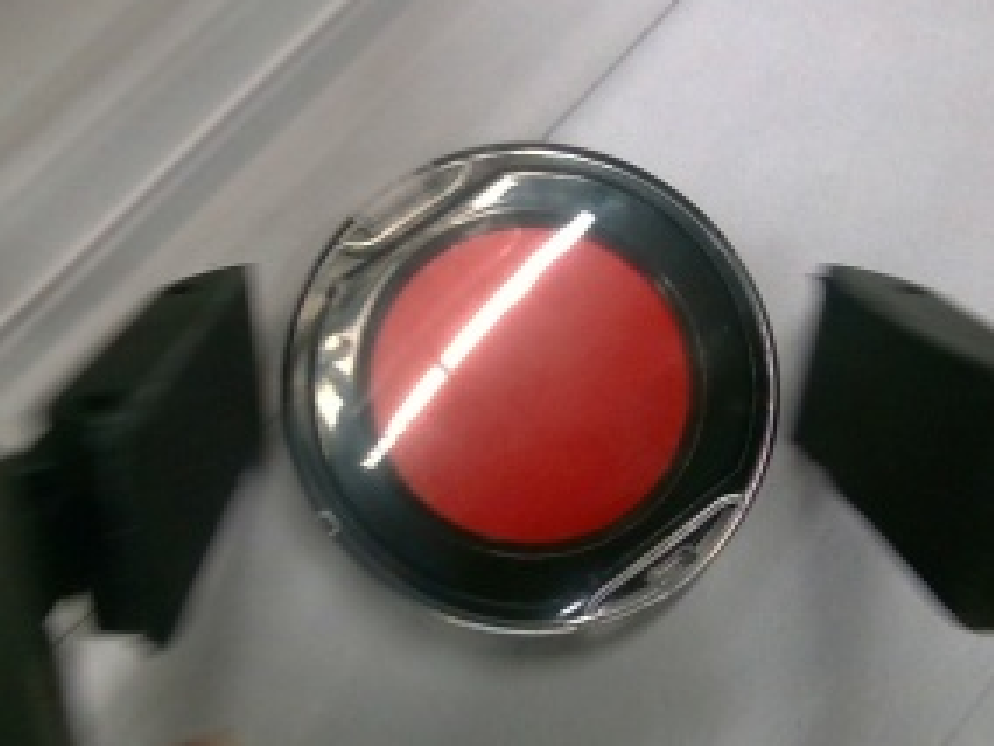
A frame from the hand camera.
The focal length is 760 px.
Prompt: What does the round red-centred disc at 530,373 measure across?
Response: About 1.6 in.

